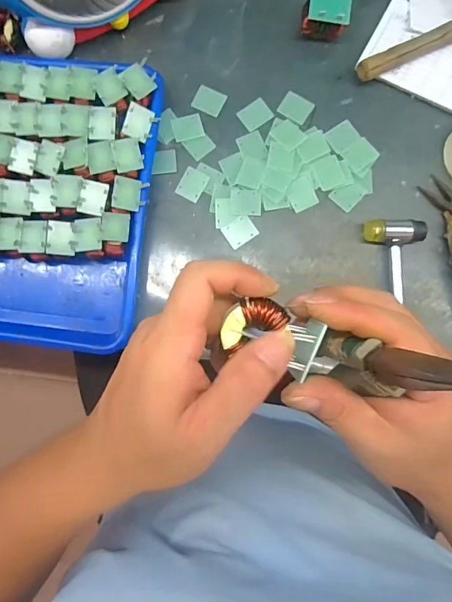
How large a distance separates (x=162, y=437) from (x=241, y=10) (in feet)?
1.705

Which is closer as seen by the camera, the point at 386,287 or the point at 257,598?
the point at 257,598

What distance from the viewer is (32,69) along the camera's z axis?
0.424 meters

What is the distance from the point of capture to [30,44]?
0.438 meters

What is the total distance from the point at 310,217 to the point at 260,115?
138 millimetres

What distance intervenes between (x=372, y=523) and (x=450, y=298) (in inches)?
10.53

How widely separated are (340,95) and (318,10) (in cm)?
9.2

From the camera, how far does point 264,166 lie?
0.461m

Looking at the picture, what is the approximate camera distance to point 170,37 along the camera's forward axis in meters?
0.484

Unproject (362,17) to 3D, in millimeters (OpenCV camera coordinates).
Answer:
(164, -344, 481)

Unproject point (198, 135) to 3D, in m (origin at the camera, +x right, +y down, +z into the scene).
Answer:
(-0.034, -0.199, 0.469)

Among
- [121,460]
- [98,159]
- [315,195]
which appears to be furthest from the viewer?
[315,195]

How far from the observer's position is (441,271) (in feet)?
1.524

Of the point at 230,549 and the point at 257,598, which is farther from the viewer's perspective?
the point at 230,549

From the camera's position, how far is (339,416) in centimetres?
22.8

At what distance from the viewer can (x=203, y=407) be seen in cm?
20.0

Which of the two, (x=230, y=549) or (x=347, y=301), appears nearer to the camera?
(x=347, y=301)

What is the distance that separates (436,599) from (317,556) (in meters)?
0.065

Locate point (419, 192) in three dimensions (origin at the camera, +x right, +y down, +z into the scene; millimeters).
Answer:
(216, -124, 466)

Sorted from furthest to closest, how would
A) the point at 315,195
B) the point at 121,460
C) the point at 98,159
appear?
the point at 315,195
the point at 98,159
the point at 121,460

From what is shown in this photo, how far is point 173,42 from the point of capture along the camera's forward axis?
483 mm

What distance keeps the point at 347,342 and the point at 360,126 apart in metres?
0.340

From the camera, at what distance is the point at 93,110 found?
42.0 centimetres
